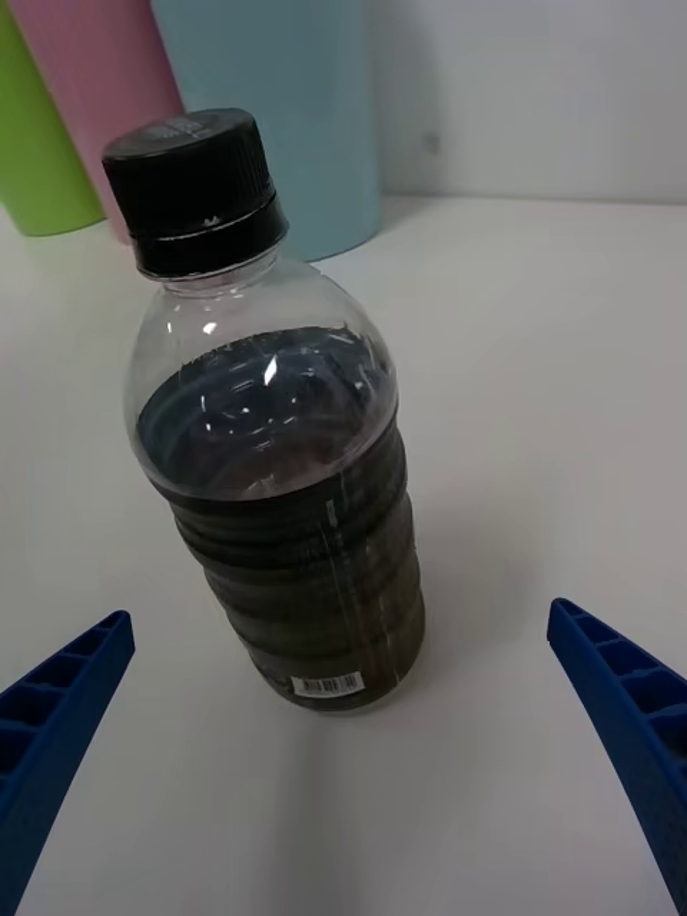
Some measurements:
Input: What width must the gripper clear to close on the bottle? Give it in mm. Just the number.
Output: 65
